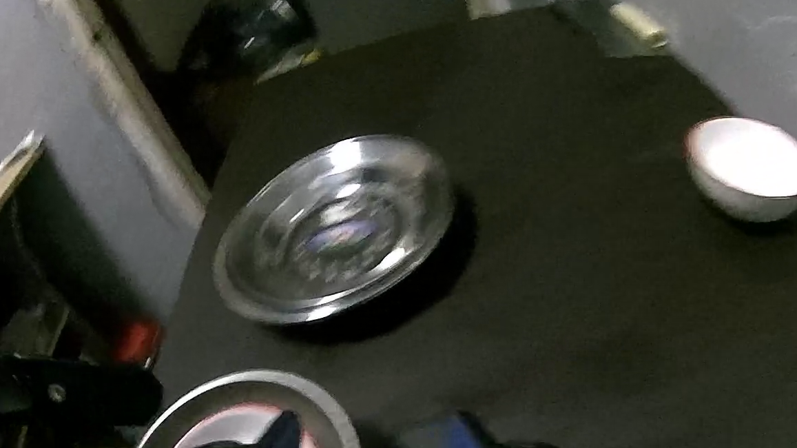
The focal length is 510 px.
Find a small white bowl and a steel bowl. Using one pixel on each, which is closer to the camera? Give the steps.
Small white bowl: at (748, 167), depth ≈ 25.8 cm
Steel bowl: at (358, 214), depth ≈ 37.4 cm
Compare the depths: 25.8 < 37.4
Closer: small white bowl
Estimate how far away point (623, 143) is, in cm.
35.2
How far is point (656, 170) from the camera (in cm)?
32.3
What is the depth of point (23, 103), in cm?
85.8
